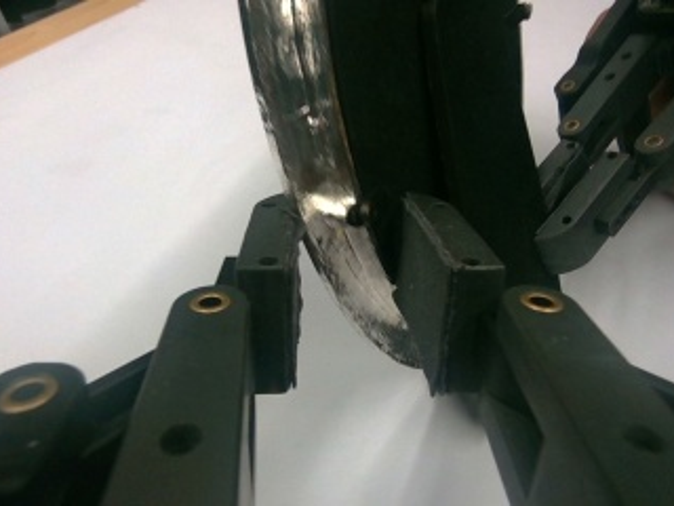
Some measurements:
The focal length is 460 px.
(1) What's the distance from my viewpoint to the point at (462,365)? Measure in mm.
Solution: The camera is 85 mm from the point at (462,365).
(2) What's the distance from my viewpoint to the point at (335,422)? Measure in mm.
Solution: The camera is 156 mm from the point at (335,422).
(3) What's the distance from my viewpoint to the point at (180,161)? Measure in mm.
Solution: The camera is 253 mm from the point at (180,161).
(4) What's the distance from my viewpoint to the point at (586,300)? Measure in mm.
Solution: The camera is 194 mm from the point at (586,300).
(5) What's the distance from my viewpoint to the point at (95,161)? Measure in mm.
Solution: The camera is 251 mm from the point at (95,161).
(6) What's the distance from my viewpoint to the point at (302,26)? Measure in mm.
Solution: The camera is 90 mm from the point at (302,26).
